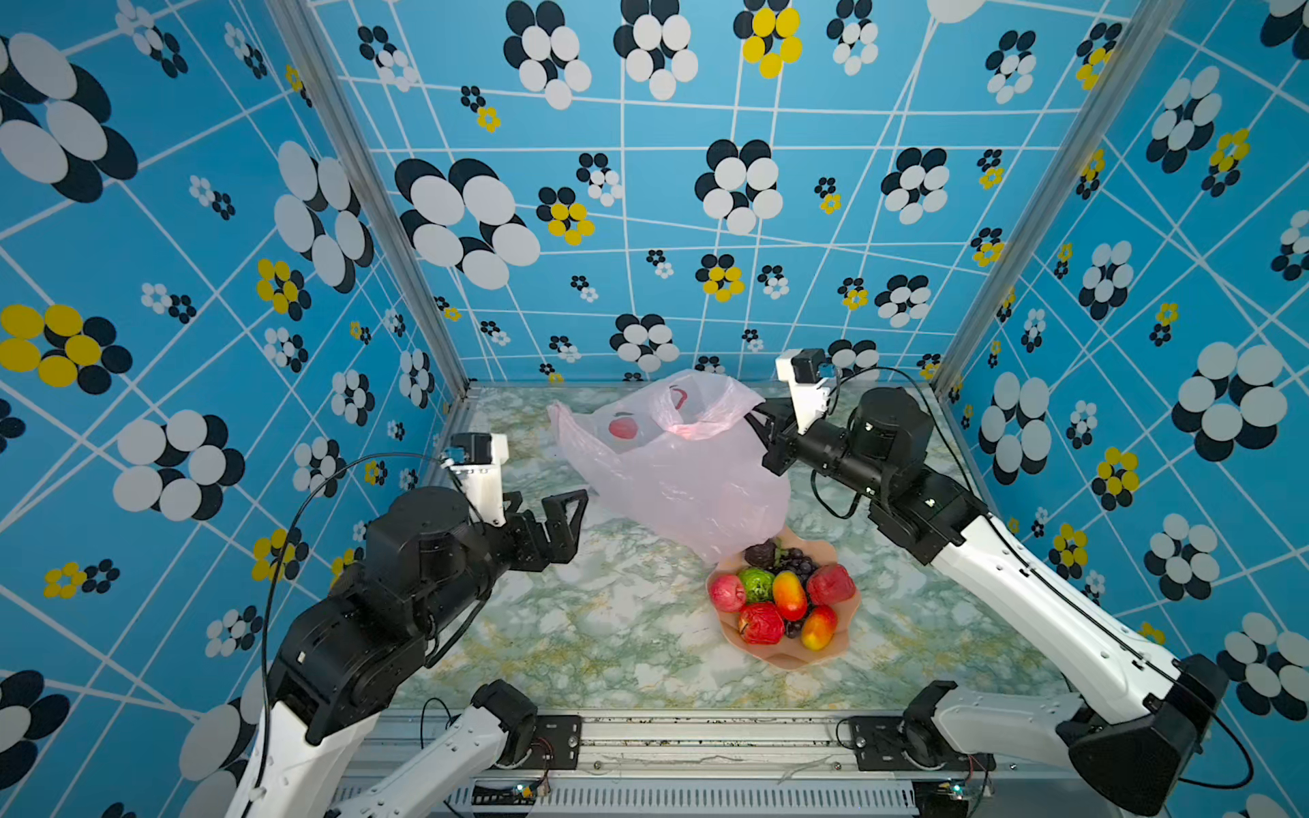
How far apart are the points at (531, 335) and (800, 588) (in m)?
0.802
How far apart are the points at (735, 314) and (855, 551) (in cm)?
55.7
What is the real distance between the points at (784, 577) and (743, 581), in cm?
6.7
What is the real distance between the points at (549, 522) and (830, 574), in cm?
51.6
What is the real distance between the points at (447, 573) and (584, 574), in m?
0.551
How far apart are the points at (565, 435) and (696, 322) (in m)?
0.501
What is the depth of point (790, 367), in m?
0.548
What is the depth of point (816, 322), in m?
1.139
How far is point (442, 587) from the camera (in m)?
0.417
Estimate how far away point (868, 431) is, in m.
0.498
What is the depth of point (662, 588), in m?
0.911
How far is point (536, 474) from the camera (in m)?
1.068
